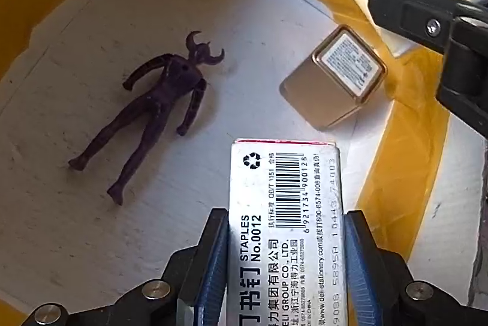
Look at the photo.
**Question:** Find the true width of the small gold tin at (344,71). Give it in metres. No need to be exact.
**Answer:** 0.04 metres

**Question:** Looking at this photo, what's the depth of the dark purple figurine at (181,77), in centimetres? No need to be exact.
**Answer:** 22 centimetres

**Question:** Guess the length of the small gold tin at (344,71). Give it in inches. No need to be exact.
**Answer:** 3 inches

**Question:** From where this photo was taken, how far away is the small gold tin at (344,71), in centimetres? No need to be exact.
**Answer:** 23 centimetres

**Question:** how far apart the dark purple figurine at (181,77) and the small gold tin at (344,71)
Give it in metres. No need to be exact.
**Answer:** 0.10 metres

